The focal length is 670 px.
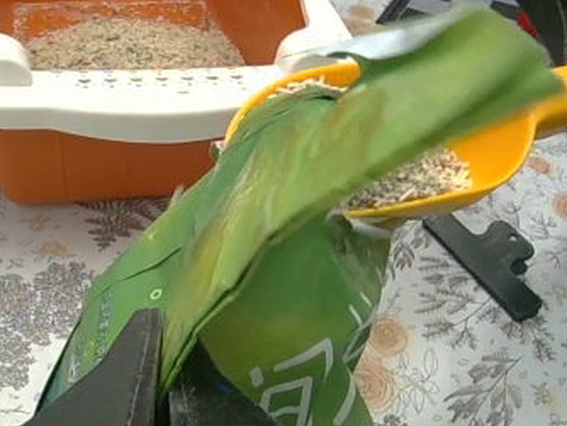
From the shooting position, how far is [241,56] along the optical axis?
2.076 ft

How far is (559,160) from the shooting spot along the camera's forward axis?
612 millimetres

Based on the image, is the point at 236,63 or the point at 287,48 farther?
the point at 236,63

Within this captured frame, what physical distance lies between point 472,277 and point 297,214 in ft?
1.34

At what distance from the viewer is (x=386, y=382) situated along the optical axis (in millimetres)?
412

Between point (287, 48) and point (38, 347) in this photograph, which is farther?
point (287, 48)

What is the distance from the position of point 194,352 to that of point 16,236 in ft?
1.22

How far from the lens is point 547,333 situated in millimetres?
464

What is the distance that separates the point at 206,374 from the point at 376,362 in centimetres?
33.2

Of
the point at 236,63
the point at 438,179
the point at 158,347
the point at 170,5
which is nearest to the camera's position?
the point at 158,347

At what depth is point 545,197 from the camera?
1.871 ft

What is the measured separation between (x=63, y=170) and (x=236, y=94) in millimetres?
127

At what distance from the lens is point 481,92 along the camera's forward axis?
9.6 centimetres

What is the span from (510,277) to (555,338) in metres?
0.05

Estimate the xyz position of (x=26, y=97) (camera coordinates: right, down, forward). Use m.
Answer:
(-0.149, -0.067, 0.371)

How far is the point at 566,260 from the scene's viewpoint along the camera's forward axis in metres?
0.52

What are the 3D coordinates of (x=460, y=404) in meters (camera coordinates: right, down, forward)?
(0.103, 0.114, 0.410)

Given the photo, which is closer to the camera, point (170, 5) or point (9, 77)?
point (9, 77)

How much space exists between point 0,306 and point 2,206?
0.310 ft

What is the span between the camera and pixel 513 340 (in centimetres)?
45.5

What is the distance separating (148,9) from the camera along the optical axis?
2.273ft

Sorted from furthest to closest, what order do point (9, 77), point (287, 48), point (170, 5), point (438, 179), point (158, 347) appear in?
point (170, 5) > point (287, 48) > point (9, 77) > point (438, 179) > point (158, 347)

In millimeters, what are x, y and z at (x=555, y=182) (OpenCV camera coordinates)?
(219, -24, 588)
